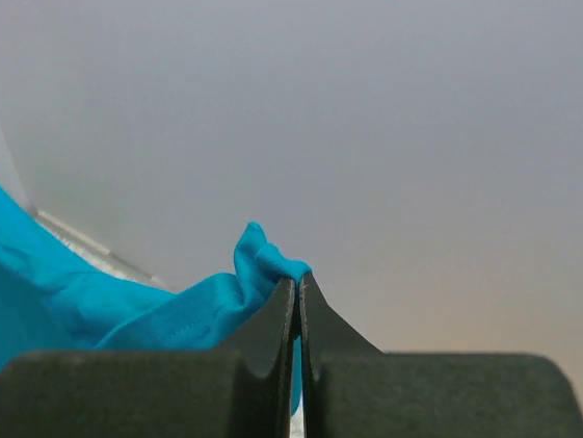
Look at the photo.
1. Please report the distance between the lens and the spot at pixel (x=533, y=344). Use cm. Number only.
49.9
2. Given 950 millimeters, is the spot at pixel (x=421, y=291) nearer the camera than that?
yes
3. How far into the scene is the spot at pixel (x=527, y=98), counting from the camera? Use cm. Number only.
37.5
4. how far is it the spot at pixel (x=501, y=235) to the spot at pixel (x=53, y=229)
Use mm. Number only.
942
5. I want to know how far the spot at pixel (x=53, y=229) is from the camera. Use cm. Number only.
96.1
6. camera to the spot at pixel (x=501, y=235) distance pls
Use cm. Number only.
45.2
